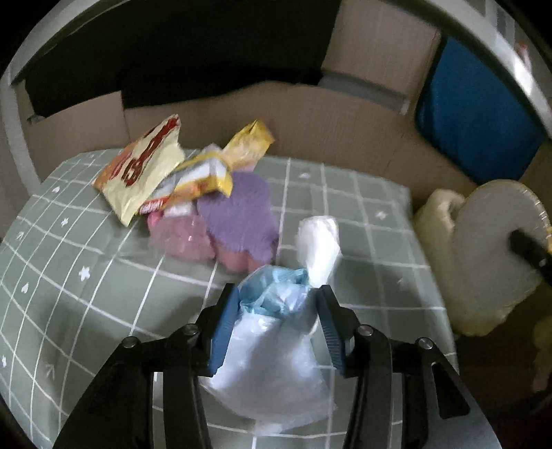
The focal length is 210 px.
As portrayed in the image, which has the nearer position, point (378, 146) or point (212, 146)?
point (212, 146)

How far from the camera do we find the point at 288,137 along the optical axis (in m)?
0.27

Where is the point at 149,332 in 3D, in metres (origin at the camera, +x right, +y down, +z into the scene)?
(-0.084, 0.067, 0.112)

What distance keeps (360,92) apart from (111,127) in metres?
0.40

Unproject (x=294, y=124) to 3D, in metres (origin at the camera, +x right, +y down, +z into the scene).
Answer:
(0.025, -0.144, 0.257)

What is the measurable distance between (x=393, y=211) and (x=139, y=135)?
1.305ft

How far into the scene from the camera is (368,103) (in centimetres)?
22.3

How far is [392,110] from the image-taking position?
22.2 cm

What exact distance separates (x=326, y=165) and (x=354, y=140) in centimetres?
5.6

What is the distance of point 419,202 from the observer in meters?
0.32

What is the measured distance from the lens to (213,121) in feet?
0.85

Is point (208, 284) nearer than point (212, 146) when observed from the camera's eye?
Yes

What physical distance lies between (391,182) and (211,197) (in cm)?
27.6

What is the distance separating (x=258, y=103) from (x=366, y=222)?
0.654 feet

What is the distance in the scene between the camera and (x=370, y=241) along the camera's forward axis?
19.9 centimetres

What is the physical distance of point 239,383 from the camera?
96 mm

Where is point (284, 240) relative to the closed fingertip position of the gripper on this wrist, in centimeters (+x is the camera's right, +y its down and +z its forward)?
(0.8, -2.8, 5.5)

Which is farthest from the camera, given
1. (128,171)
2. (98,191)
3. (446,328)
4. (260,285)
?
(98,191)

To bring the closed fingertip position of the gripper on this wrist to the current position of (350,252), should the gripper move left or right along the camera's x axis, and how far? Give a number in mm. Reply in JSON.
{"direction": "right", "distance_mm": 68}

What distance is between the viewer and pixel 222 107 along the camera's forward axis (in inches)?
9.57

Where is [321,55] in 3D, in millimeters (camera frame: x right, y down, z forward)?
(51, -197, 172)

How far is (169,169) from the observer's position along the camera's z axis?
0.519 ft

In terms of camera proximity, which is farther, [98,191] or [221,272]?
[98,191]

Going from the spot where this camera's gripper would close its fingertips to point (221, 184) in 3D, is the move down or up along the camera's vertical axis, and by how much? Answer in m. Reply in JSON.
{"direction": "up", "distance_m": 0.070}

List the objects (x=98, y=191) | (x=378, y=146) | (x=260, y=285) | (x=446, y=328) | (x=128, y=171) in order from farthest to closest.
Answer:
1. (x=378, y=146)
2. (x=98, y=191)
3. (x=128, y=171)
4. (x=446, y=328)
5. (x=260, y=285)

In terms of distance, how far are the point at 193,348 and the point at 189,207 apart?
12.2 cm

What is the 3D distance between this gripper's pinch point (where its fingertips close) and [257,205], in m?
0.07
